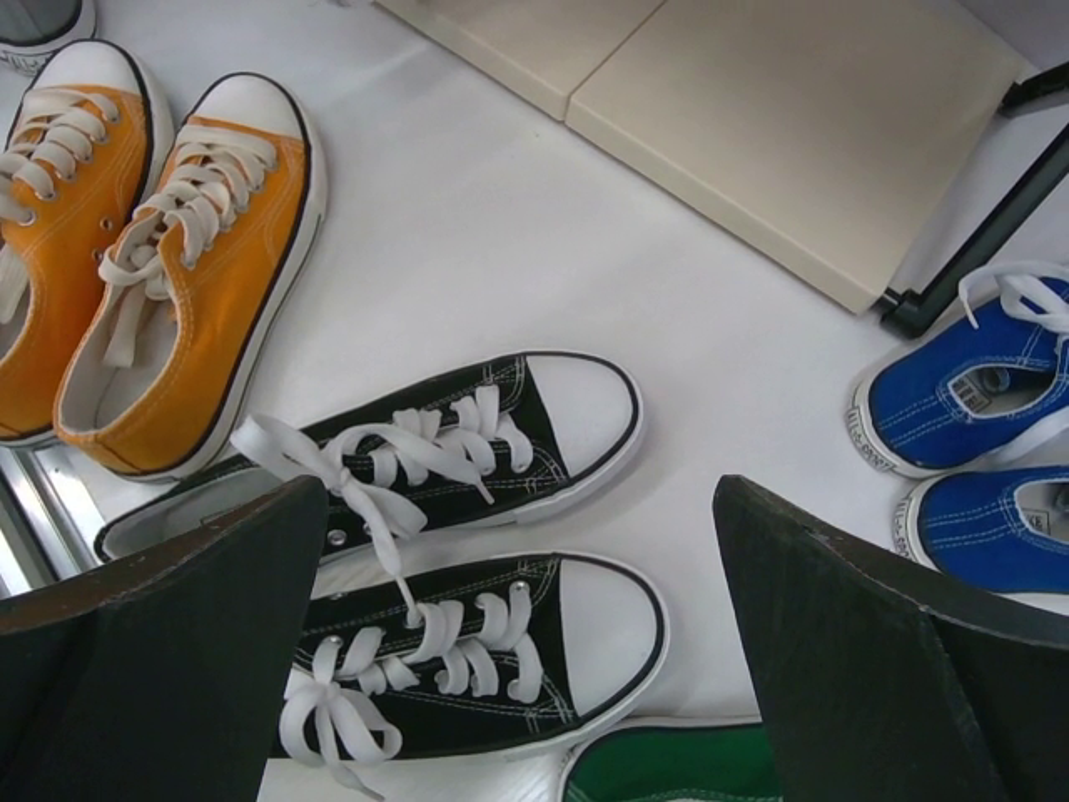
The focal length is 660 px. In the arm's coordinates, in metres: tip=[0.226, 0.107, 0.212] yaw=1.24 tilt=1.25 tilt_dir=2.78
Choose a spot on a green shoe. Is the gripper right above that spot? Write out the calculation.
Green shoe: pixel (652, 759)
Going straight down, the gripper lands at: (485, 578)
Offset right in the picture ≈ 0.074 m
Offset up in the picture ≈ -0.074 m
Picture right, in the arm's axes = (cos(yaw), sin(yaw)) = (cos(1.24), sin(1.24)) = (0.325, 0.946)
Picture up, in the arm's axes = (-sin(yaw), cos(yaw)) = (-0.946, 0.325)
Move = offset right × picture right + offset up × picture up = 0.074 × (0.325, 0.946) + (-0.074) × (-0.946, 0.325) = (0.094, 0.046) m
Goal = tip + move = (0.226, 0.107) + (0.094, 0.046) = (0.320, 0.153) m
Length of the move = √(0.094² + 0.046²) = 0.105 m
Lined up (within 0.02 m)? 0.105 ≥ 0.02, so no
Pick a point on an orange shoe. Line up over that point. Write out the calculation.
Orange shoe: pixel (206, 263)
Going straight down, the gripper lands at: (485, 578)
Offset right in the picture ≈ -0.145 m
Offset up in the picture ≈ 0.147 m
Picture right, in the arm's axes = (cos(yaw), sin(yaw)) = (cos(1.24), sin(1.24)) = (0.325, 0.946)
Picture up, in the arm's axes = (-sin(yaw), cos(yaw)) = (-0.946, 0.325)
Move = offset right × picture right + offset up × picture up = -0.145 × (0.325, 0.946) + 0.147 × (-0.946, 0.325) = (-0.186, -0.089) m
Goal = tip + move = (0.226, 0.107) + (-0.186, -0.089) = (0.040, 0.018) m
Length of the move = √((-0.186)² + (-0.089)²) = 0.206 m
Already lined up (within 0.02 m)? 0.206 ≥ 0.02, so no
